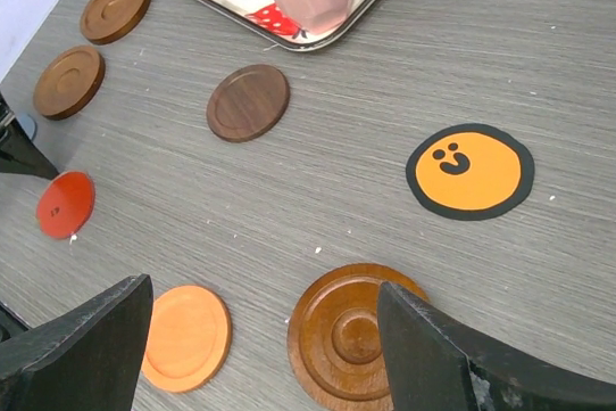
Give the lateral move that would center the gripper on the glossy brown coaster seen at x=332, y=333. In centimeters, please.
right by 4.8 centimeters
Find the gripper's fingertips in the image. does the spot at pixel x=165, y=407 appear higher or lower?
lower
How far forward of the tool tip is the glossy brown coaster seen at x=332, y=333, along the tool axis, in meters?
about 0.092 meters
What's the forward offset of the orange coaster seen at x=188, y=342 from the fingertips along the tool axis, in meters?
about 0.109 meters
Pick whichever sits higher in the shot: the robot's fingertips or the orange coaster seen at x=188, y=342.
the robot's fingertips
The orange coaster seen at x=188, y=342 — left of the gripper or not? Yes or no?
yes
